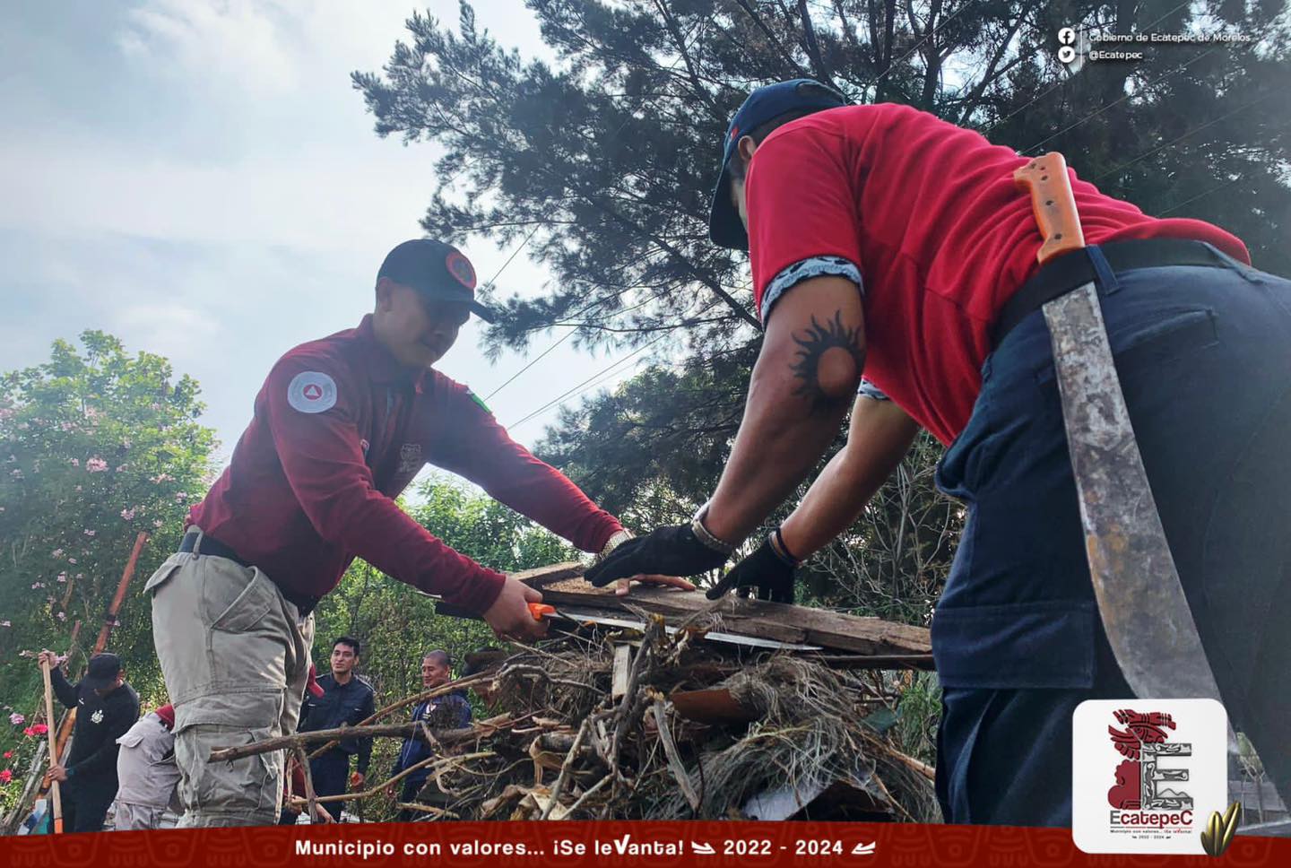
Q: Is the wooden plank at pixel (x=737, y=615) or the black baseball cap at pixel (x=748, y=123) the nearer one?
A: The black baseball cap.
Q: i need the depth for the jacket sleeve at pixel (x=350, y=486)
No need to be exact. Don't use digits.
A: One hundred eighty-six centimetres.
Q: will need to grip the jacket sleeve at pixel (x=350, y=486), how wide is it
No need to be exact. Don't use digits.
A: Fifteen centimetres.
